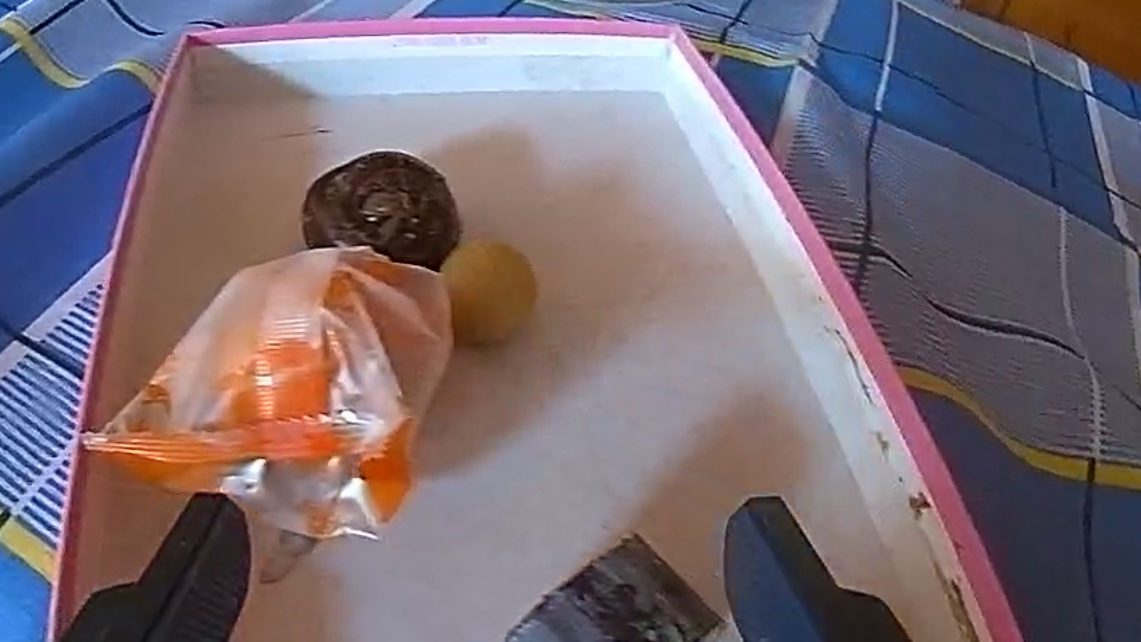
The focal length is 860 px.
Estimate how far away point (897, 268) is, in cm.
25.5
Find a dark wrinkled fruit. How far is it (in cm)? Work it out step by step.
Position in the image: (381, 204)
Edges: (307, 189), (460, 220)
Size in pixels = √((460 - 307)² + (220 - 189)²) = 156 px
Real size ≈ 4.4 cm
Distance from the camera = focal length · real size / size in pixels = 860 · 4.4 / 156 = 24.3 cm
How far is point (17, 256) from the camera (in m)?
0.231
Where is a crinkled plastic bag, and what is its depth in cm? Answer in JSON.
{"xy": [295, 403], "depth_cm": 16.0}
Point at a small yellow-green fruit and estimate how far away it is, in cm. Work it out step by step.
Position in the image: (491, 291)
Edges: (480, 239), (503, 345)
Size in pixels = √((503 - 480)² + (345 - 239)²) = 108 px
Real size ≈ 2.9 cm
Distance from the camera = focal length · real size / size in pixels = 860 · 2.9 / 108 = 23.1 cm
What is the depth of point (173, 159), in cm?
26.1
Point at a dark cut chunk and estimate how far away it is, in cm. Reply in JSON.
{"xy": [614, 641], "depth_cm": 13.8}
